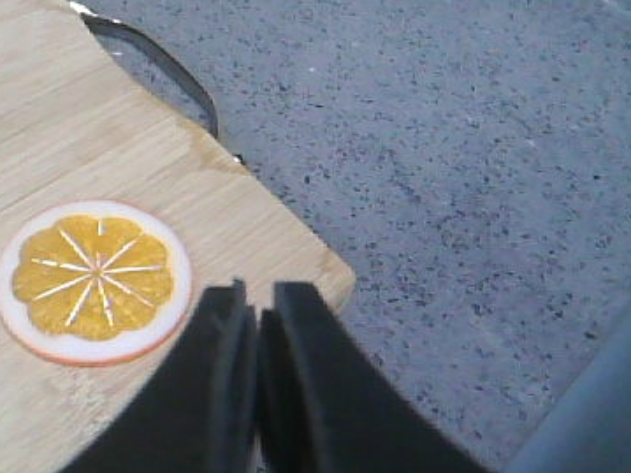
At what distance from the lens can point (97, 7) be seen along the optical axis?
0.358m

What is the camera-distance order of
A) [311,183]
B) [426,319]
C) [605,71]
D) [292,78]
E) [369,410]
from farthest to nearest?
[605,71], [292,78], [311,183], [426,319], [369,410]

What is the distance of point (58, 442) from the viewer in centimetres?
23.6

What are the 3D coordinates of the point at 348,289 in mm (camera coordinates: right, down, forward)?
(11, 17, 281)

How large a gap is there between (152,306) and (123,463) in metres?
0.185

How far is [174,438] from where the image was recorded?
0.081 meters

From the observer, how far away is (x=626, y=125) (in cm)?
36.7

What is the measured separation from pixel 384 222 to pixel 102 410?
0.405 ft

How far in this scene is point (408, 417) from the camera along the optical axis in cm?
8.7

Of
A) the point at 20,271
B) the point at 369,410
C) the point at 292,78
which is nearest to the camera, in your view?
the point at 369,410

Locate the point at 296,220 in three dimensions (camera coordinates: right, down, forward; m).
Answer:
(-0.006, -0.005, 0.290)

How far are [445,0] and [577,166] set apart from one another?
0.103 meters

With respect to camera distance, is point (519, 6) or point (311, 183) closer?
point (311, 183)

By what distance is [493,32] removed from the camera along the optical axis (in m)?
0.389

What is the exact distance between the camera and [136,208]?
10.97 inches

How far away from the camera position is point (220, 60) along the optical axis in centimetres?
35.2

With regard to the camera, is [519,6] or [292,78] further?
[519,6]

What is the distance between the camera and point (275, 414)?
0.359 feet

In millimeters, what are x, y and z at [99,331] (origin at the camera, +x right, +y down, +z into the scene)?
(-63, 27, 252)

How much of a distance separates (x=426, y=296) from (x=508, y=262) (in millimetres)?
36

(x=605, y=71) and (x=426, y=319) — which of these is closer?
(x=426, y=319)

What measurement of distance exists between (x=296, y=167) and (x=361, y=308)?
0.204ft

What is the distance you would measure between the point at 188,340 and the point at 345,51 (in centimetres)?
27.8
